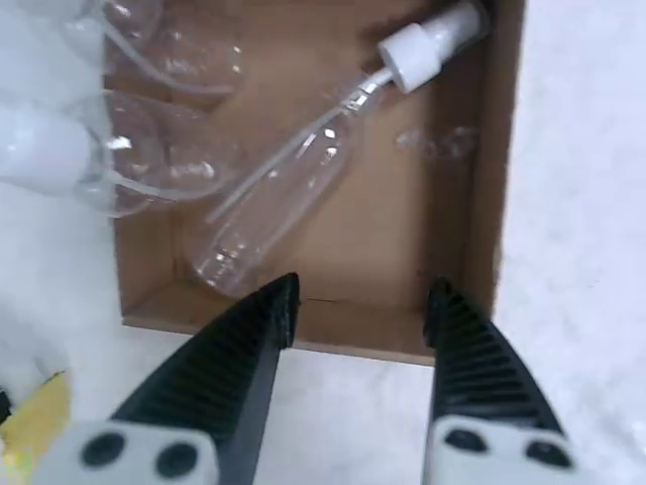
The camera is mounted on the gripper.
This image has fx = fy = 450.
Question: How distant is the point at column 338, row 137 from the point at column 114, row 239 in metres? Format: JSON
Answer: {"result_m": 0.112}

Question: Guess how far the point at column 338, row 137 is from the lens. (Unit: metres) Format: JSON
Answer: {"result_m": 0.219}

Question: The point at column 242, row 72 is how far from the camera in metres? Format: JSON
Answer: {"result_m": 0.220}

